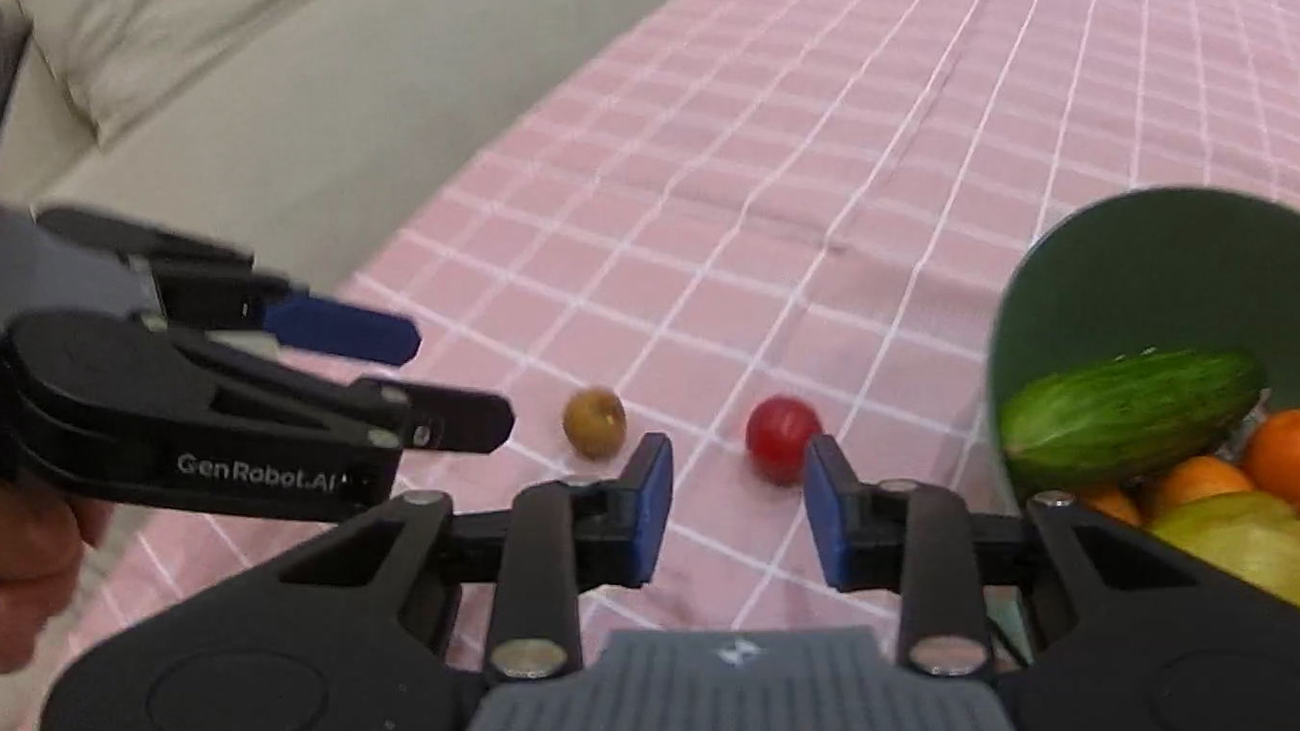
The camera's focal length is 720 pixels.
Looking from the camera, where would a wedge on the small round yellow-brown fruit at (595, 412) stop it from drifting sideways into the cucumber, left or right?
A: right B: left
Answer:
A: right
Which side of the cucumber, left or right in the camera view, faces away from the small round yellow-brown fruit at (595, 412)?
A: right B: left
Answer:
A: right
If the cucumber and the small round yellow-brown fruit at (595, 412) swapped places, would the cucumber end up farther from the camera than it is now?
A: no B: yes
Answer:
B: yes
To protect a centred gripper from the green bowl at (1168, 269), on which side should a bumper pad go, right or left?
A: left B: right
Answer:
B: right
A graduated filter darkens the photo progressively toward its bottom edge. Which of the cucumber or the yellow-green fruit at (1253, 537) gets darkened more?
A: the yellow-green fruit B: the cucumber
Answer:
A: the yellow-green fruit
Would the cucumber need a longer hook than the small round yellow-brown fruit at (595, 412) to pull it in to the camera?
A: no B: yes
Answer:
A: no
